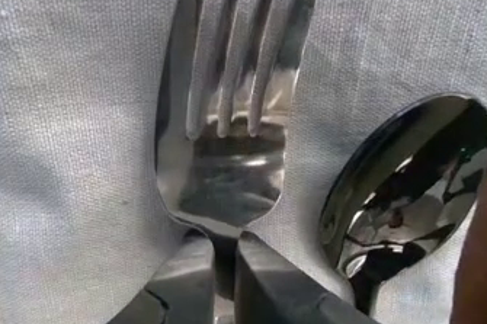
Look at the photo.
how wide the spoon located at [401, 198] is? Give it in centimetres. Probably around 4.7 cm.
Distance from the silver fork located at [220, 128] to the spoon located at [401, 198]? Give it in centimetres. About 4.4 cm, straight-line.
